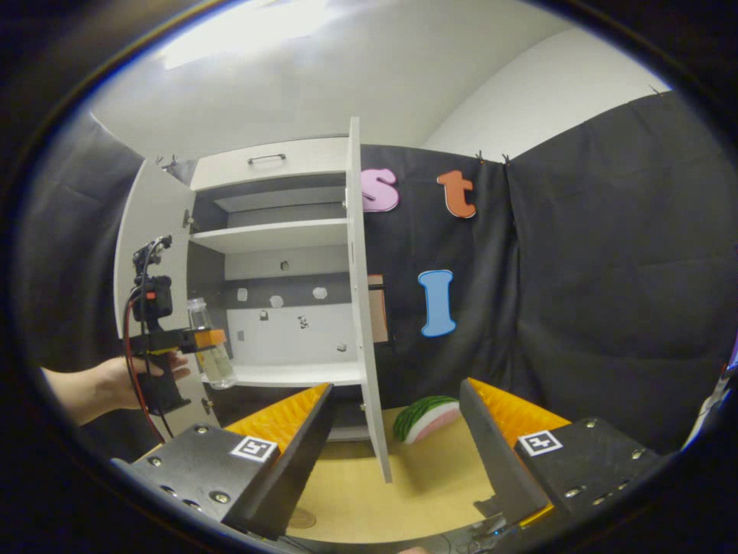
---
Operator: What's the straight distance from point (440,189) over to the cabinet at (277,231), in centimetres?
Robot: 81.1 cm
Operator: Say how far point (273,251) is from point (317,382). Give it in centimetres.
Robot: 56.4 cm
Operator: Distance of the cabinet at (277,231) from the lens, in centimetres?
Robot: 64.9 cm
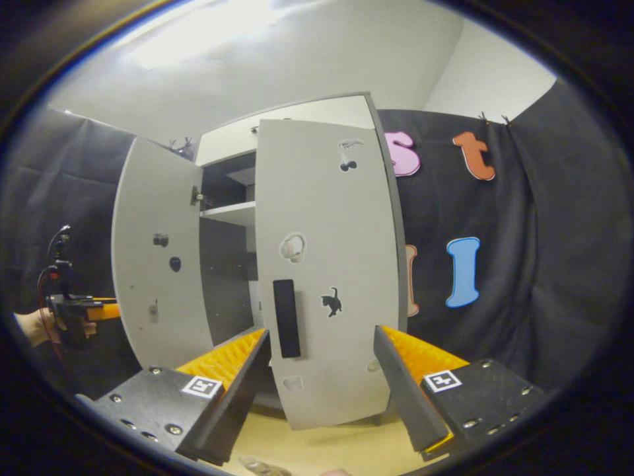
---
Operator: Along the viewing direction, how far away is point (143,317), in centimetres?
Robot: 29.8 cm
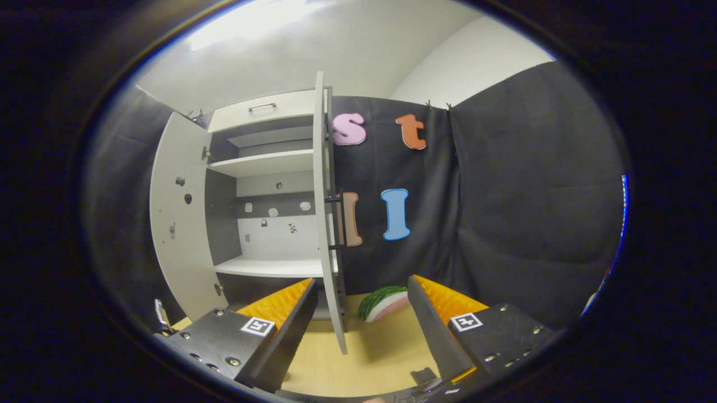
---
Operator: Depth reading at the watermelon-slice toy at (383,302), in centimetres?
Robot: 68.4 cm
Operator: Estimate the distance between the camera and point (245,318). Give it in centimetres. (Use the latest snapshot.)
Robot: 6.6 cm
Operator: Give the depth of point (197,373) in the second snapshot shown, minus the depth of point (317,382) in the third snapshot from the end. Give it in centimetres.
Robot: -52.3 cm
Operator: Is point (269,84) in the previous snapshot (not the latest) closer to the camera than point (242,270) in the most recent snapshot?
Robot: no
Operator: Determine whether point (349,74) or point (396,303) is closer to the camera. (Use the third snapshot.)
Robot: point (396,303)
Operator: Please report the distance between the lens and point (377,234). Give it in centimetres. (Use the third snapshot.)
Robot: 99.5 cm
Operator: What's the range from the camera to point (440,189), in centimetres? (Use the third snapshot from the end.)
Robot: 108.5 cm
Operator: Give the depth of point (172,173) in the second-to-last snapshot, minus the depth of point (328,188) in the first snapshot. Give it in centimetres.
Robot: -32.7 cm
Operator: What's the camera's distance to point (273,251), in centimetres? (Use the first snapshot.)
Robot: 89.1 cm
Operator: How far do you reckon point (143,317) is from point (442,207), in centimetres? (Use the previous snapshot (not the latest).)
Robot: 101.9 cm
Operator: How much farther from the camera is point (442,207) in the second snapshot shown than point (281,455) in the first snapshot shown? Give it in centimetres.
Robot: 66.6 cm
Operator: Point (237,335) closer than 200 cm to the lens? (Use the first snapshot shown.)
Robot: yes
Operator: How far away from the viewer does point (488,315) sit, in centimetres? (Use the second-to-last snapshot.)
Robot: 65.6 cm
